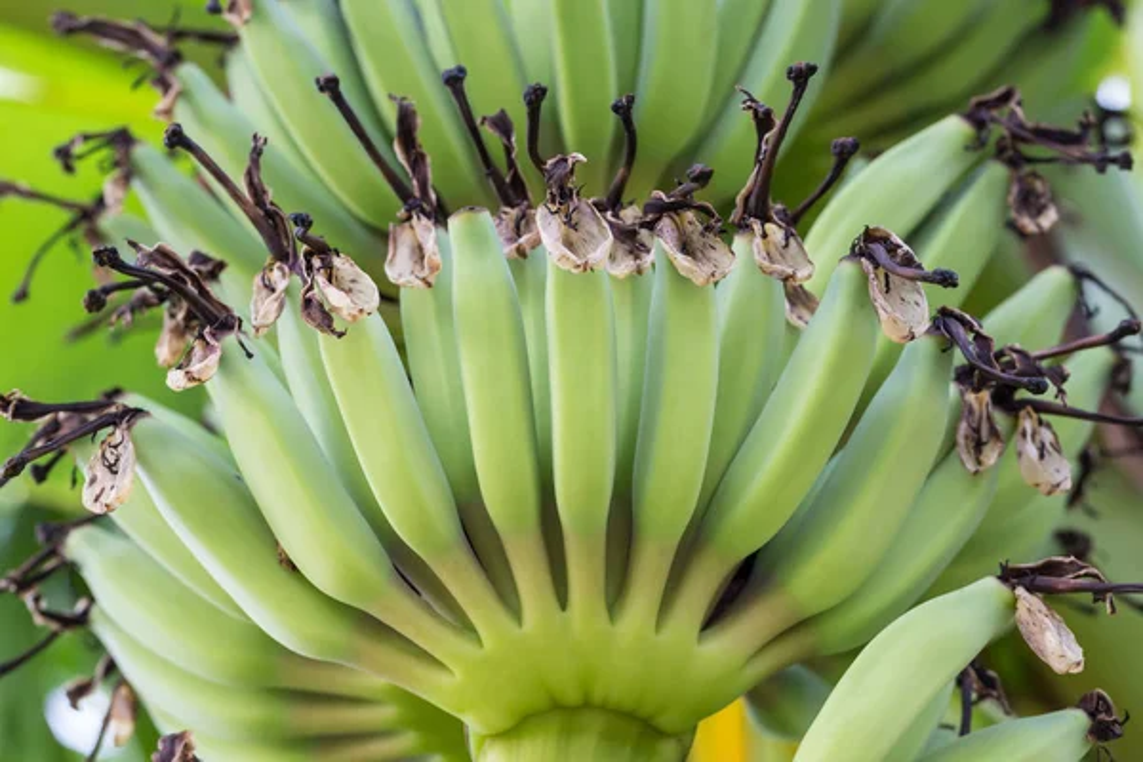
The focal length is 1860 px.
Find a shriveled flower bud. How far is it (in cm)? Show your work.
Location: (572, 221)
Edges: (555, 157), (585, 271)
Size in pixels = sqrt((585 - 555)**2 + (271 - 157)**2) = 118 px
True size ~ 3.5 cm
Depth = focal length * true size / size in pixels = 1860 * 3.5 / 118 = 55.2 cm
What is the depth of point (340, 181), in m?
0.674
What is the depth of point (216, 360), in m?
0.550
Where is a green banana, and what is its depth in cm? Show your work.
Location: (501, 401)
Edges: (467, 210), (536, 614)
Size in pixels = sqrt((536 - 467)**2 + (614 - 210)**2) = 410 px
True size ~ 12.2 cm
Depth = focal length * true size / size in pixels = 1860 * 12.2 / 410 = 55.3 cm
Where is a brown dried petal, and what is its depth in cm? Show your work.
Location: (111, 473)
Edges: (98, 513), (124, 425)
Size in pixels = sqrt((124 - 98)**2 + (513 - 425)**2) = 92 px
True size ~ 2.7 cm
Depth = focal length * true size / size in pixels = 1860 * 2.7 / 92 = 54.6 cm
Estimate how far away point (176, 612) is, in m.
0.605
